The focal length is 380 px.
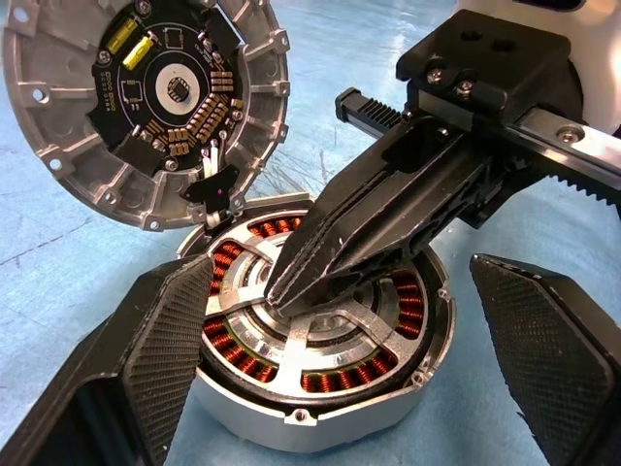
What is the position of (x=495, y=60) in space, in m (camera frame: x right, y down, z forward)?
(0.048, -0.046, 0.100)

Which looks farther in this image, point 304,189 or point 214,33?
point 304,189

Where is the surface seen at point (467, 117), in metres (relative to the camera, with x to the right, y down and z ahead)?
(0.043, -0.033, 0.107)

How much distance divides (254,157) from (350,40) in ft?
1.05

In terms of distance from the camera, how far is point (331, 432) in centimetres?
9.8

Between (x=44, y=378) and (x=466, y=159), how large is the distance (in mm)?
149

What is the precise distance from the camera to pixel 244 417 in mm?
97

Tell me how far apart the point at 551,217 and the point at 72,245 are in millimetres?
244

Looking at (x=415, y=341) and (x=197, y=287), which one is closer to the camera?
(x=197, y=287)

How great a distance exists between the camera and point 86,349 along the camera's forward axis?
0.199ft

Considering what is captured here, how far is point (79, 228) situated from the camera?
173mm

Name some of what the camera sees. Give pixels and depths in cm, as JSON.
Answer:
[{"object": "motor housing", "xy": [320, 389], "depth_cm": 10.3}, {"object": "spoked rotor", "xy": [292, 341], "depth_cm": 11.2}, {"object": "lid", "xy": [146, 107], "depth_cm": 11.3}]

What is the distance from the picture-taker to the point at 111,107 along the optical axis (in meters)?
0.10

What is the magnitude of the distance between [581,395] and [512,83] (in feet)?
0.24

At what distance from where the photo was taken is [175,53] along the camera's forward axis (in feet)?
0.38

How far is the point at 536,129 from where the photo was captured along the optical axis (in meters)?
0.10

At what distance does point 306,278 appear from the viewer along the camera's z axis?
10.6 cm
